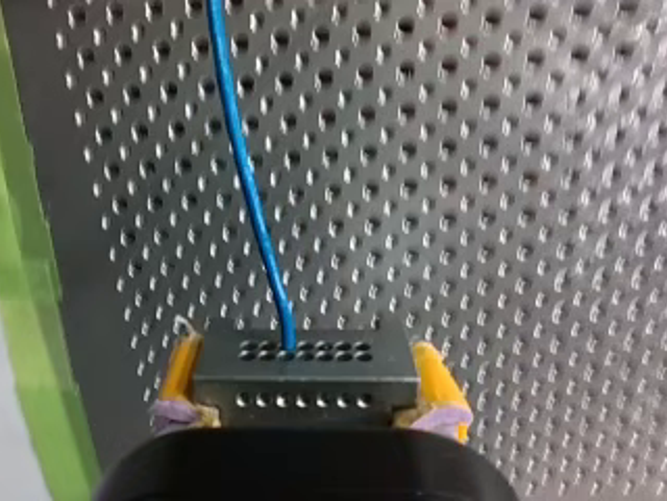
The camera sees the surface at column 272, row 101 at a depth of 324 mm.
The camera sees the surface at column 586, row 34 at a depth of 303 mm.
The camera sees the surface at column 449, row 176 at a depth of 332 mm.
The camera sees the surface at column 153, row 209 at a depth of 348 mm.
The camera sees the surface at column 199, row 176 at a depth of 338 mm.
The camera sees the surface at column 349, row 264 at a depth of 353 mm.
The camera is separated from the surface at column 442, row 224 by 344 mm.
